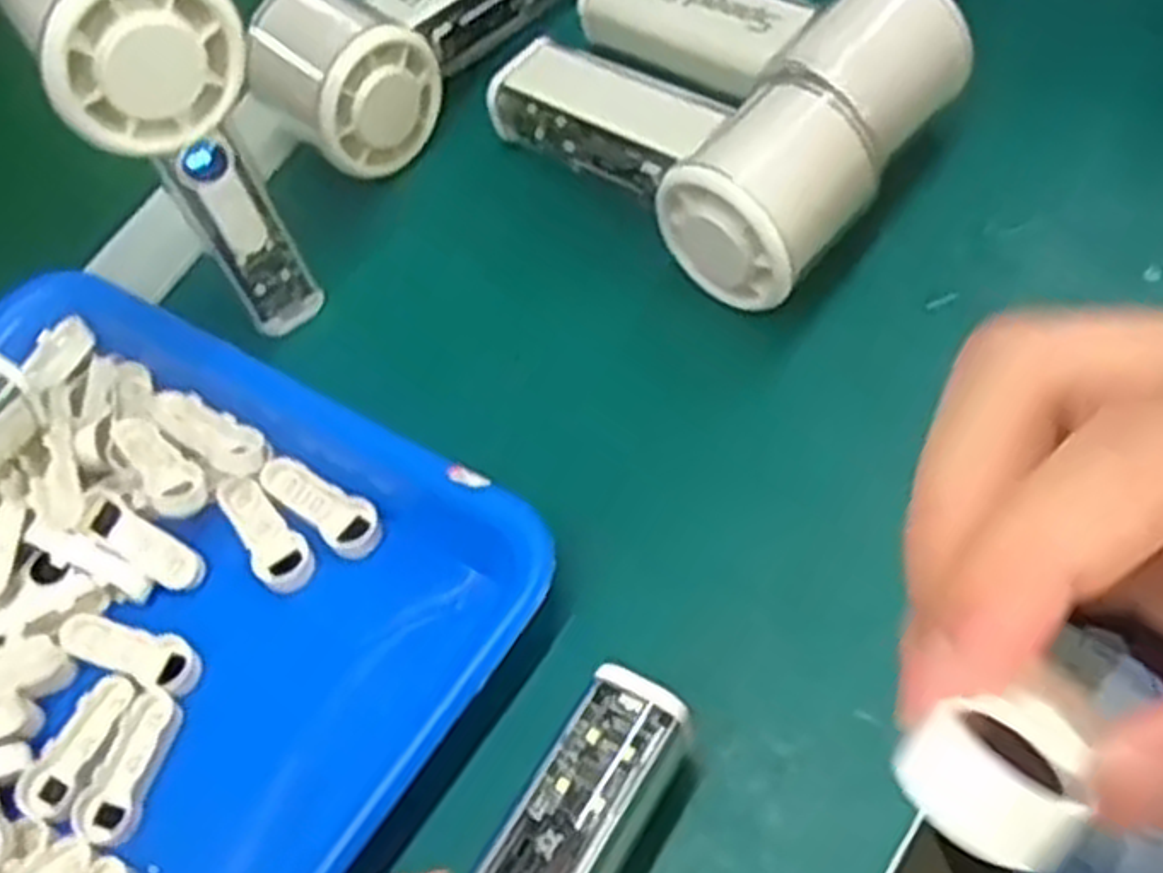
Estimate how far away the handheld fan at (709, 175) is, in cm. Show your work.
Opposite edges: (534, 40), (820, 258)
Actual size ≈ 13.2 cm
Apparent size = sqrt((820 - 534)^2 + (258 - 40)^2) = 360 px
Focal length ≈ 1170 px
Depth = focal length * actual size / apparent size = 1170 * 13.2 / 360 = 42.9 cm
